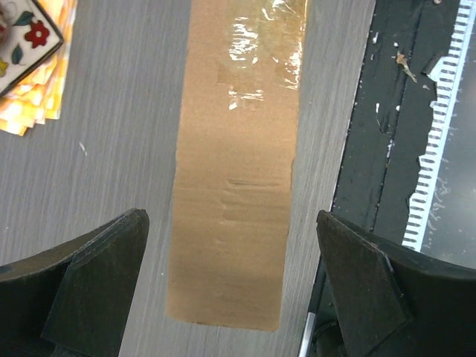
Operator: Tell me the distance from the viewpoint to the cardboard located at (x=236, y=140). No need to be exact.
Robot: Estimated at 152 mm.
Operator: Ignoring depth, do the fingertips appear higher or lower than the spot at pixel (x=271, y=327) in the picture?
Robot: The fingertips are higher in the picture.
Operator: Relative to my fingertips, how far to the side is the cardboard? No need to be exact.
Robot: About 3 mm right.
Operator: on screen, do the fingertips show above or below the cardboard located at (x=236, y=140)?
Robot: The fingertips appear below the cardboard located at (x=236, y=140) in the image.
